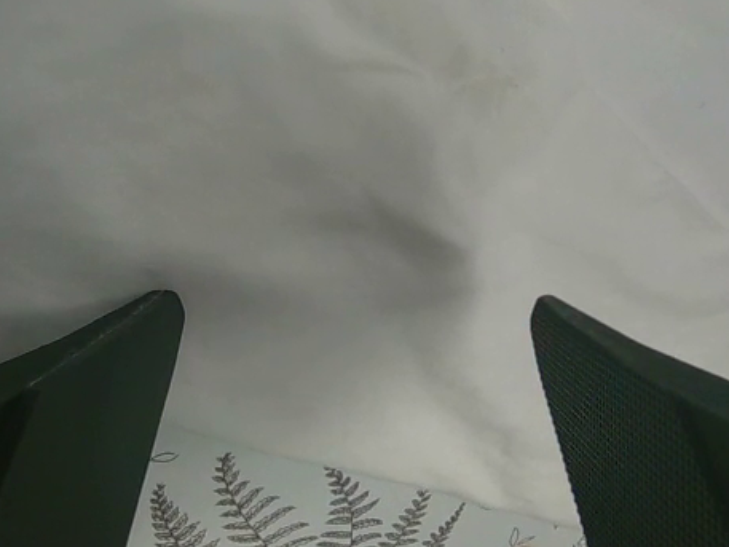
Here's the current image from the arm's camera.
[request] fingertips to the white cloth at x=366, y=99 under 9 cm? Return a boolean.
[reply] true
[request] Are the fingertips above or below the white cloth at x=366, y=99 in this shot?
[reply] below
